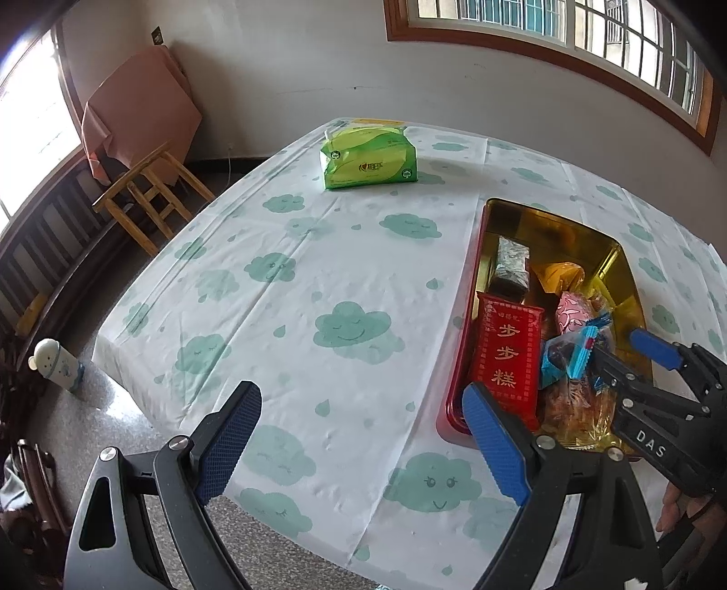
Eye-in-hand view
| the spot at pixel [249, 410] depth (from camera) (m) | 0.099 |
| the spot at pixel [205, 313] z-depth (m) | 0.271 |
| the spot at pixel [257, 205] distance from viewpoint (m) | 0.383 |
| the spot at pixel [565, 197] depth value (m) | 0.340 |
